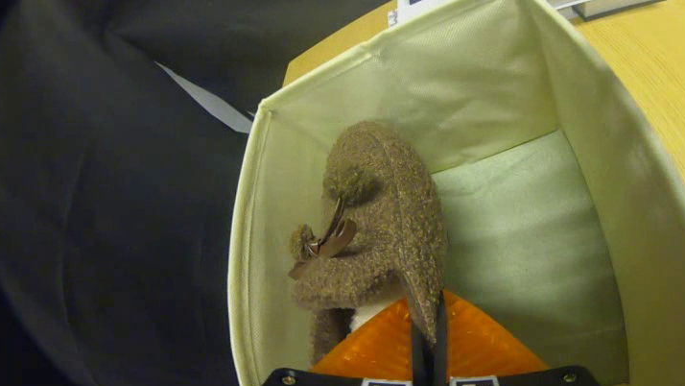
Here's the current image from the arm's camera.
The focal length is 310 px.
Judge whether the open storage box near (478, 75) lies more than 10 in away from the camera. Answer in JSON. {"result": false}
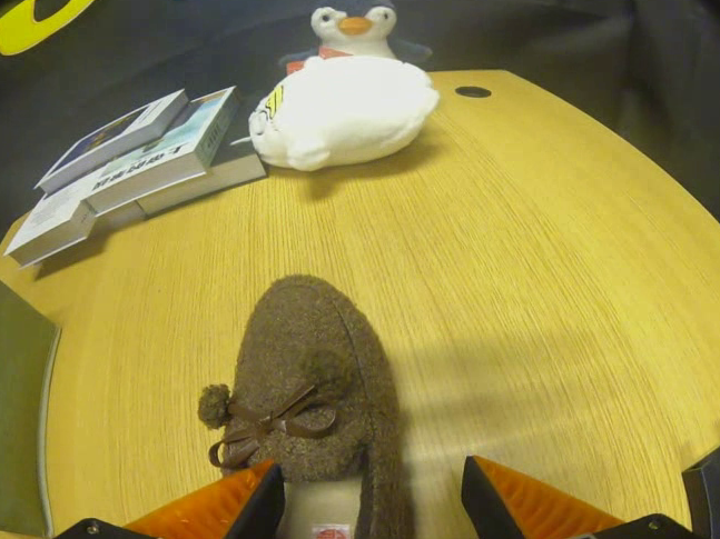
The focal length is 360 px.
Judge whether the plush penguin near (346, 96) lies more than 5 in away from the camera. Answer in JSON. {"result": true}
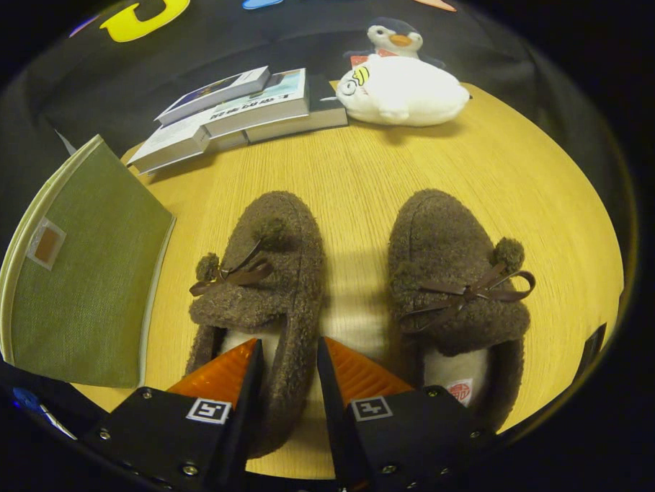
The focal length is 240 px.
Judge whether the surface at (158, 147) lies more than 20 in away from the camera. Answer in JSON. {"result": false}
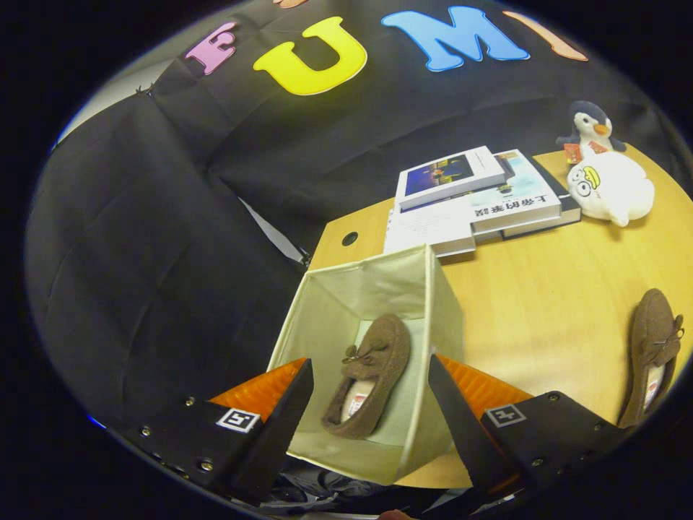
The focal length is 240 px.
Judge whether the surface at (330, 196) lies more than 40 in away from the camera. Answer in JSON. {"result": false}
